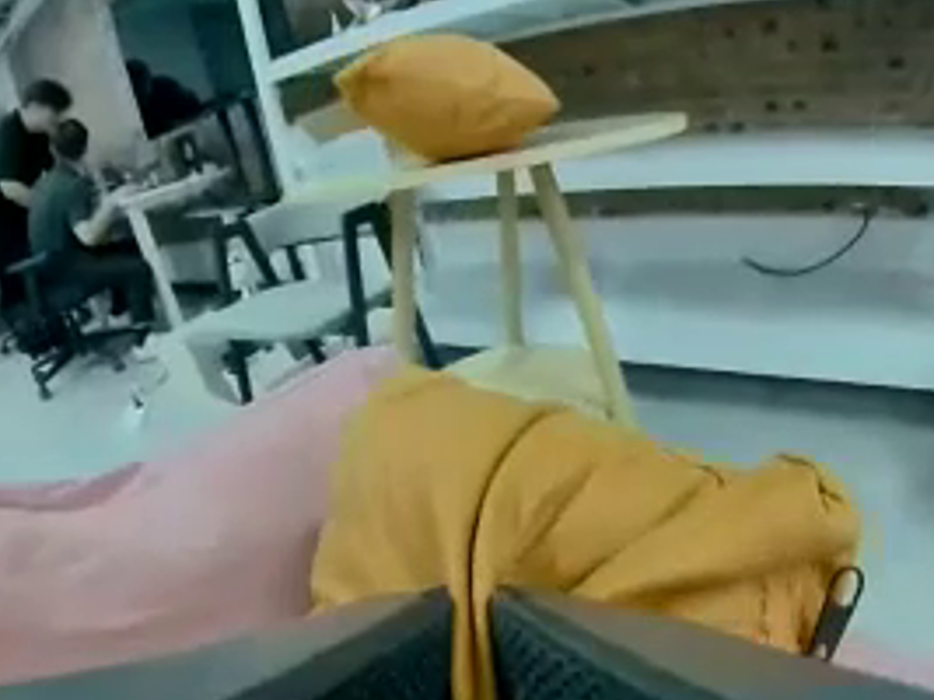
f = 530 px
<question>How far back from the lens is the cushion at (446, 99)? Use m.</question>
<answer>Around 0.451 m.</answer>
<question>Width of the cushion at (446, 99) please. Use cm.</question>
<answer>About 11.6 cm across.</answer>
